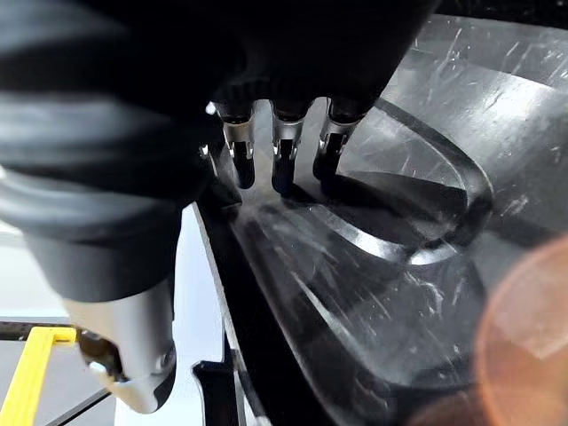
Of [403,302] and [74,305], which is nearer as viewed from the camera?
[74,305]

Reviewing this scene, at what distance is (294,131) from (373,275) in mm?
80

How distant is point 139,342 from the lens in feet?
0.245

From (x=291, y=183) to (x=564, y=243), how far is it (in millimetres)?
125

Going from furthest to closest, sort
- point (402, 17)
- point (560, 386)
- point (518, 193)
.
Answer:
point (518, 193)
point (560, 386)
point (402, 17)

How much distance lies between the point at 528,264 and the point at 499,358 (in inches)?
1.74

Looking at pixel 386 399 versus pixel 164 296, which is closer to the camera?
pixel 164 296

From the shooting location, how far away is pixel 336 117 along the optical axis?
11.4cm

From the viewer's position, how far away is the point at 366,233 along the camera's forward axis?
14.5 cm

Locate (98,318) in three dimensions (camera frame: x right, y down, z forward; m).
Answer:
(-0.041, 0.021, 0.067)

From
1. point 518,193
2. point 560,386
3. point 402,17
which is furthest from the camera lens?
point 518,193

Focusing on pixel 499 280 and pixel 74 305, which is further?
pixel 499 280

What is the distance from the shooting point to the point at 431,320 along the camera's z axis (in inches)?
4.88

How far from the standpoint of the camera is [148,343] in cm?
7.6

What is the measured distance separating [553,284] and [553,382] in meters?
0.038

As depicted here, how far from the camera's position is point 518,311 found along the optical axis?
0.371ft

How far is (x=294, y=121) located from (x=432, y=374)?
0.121 m

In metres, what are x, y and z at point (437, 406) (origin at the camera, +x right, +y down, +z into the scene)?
(0.064, 0.068, 0.108)

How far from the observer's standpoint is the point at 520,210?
0.432ft

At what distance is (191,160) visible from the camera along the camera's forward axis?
0.200 feet

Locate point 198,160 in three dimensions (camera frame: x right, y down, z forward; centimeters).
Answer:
(-1.6, -1.5, 6.4)

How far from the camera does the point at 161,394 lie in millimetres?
89
